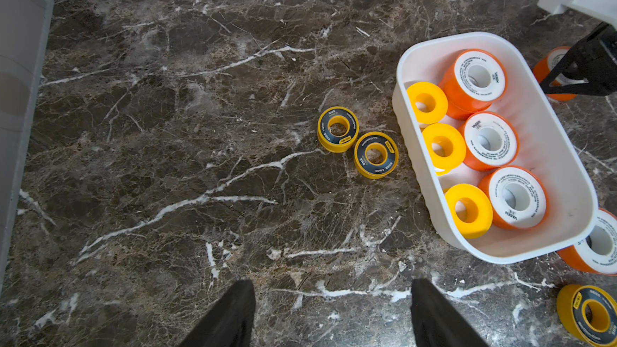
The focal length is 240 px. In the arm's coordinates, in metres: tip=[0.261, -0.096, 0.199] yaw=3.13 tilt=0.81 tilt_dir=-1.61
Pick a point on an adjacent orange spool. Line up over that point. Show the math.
Adjacent orange spool: pixel (473, 84)
Where the gripper would land: (325, 260)
Gap right in the picture ≈ 0.182 m
Gap up in the picture ≈ 0.194 m
Picture right, in the arm's axes = (cos(yaw), sin(yaw)) = (cos(3.13), sin(3.13)) = (-1.000, 0.012)
Picture up, in the arm's axes = (-sin(yaw), cos(yaw)) = (-0.012, -1.000)
Move = gap right * picture right + gap up * picture up = 0.182 * (-1.000, 0.012) + 0.194 * (-0.012, -1.000) = (-0.184, -0.192) m
Target = tip + move = (0.261, -0.096) + (-0.184, -0.192) = (0.077, -0.288) m
Length of the move = sqrt((-0.184)^2 + (-0.192)^2) = 0.266 m
Lined up before moving (within 0.02 m)? 0.266 >= 0.02, so no
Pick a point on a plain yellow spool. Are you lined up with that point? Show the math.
Plain yellow spool: pixel (466, 194)
Where the gripper would land: (325, 260)
Gap right in the picture ≈ 0.163 m
Gap up in the picture ≈ 0.069 m
Picture right, in the arm's axes = (cos(yaw), sin(yaw)) = (cos(3.13), sin(3.13)) = (-1.000, 0.012)
Picture up, in the arm's axes = (-sin(yaw), cos(yaw)) = (-0.012, -1.000)
Move = gap right * picture right + gap up * picture up = 0.163 * (-1.000, 0.012) + 0.069 * (-0.012, -1.000) = (-0.164, -0.067) m
Target = tip + move = (0.261, -0.096) + (-0.164, -0.067) = (0.097, -0.163) m
Length of the move = sqrt((-0.164)^2 + (-0.067)^2) = 0.177 m
Lined up (within 0.02 m)? 0.177 >= 0.02, so no
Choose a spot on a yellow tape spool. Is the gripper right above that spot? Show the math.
Yellow tape spool: pixel (337, 142)
Where the gripper would land: (325, 260)
Gap right in the picture ≈ 0.013 m
Gap up in the picture ≈ 0.131 m
Picture right, in the arm's axes = (cos(yaw), sin(yaw)) = (cos(3.13), sin(3.13)) = (-1.000, 0.012)
Picture up, in the arm's axes = (-sin(yaw), cos(yaw)) = (-0.012, -1.000)
Move = gap right * picture right + gap up * picture up = 0.013 * (-1.000, 0.012) + 0.131 * (-0.012, -1.000) = (-0.015, -0.131) m
Target = tip + move = (0.261, -0.096) + (-0.015, -0.131) = (0.246, -0.227) m
Length of the move = sqrt((-0.015)^2 + (-0.131)^2) = 0.132 m
Lined up (within 0.02 m)? 0.132 >= 0.02, so no
